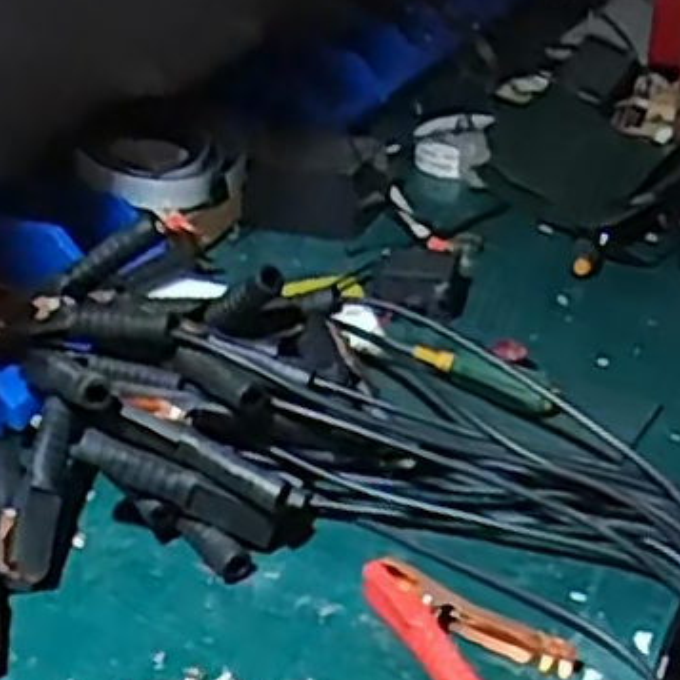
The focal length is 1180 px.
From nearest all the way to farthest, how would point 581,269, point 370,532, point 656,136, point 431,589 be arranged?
1. point 431,589
2. point 370,532
3. point 581,269
4. point 656,136

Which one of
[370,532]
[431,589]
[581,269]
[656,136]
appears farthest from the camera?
[656,136]

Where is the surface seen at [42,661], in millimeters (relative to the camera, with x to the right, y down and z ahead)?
(-180, 194, 693)

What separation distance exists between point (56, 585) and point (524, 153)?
0.740 m

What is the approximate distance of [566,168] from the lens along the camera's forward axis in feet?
4.156

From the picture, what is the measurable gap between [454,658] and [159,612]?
0.644 ft

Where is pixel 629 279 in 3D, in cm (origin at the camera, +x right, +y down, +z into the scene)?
(27.4, -5.5, 113.4)

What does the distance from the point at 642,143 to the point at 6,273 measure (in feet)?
2.333

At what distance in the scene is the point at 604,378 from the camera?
933 millimetres

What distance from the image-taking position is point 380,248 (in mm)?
1138

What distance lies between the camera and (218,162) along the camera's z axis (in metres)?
1.133

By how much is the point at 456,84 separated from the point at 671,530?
0.859 metres

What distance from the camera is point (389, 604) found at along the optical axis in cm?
70.5

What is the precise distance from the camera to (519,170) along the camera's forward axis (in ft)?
4.150

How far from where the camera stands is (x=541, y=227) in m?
1.185

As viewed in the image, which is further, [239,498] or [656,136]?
[656,136]

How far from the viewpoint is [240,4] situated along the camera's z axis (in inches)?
52.46

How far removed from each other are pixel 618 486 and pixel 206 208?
0.487 meters

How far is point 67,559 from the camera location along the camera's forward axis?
77.1 cm

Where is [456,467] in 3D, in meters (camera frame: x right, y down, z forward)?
(0.079, 0.087, 0.795)

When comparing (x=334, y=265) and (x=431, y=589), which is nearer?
(x=431, y=589)

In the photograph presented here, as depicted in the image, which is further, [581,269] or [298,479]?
[581,269]

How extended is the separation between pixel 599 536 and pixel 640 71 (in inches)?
37.43
